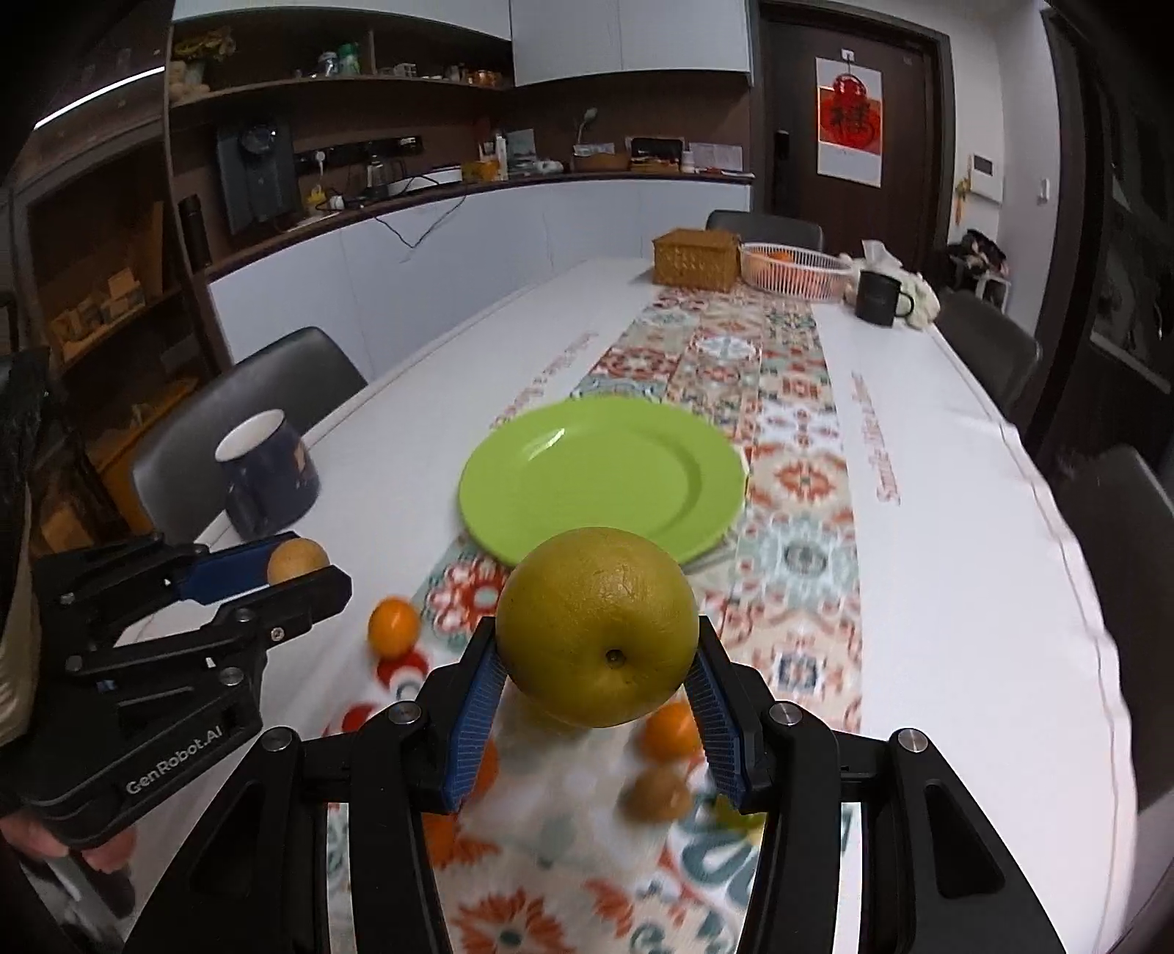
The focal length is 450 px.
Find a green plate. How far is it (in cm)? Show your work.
Location: (646, 468)
Opposite edges: (460, 481), (744, 478)
Size in the image = √((744 - 460)² + (481 - 478)²) = 284 px
Physical size ≈ 21.9 cm
Depth = focal length · physical size / size in the image = 450 · 21.9 / 284 = 34.7 cm
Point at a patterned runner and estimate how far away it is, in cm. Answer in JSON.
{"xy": [544, 869], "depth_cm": 16.0}
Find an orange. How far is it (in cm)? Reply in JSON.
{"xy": [393, 627], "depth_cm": 23.9}
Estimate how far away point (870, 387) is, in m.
0.488
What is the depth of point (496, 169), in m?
1.407
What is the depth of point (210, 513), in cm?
38.5
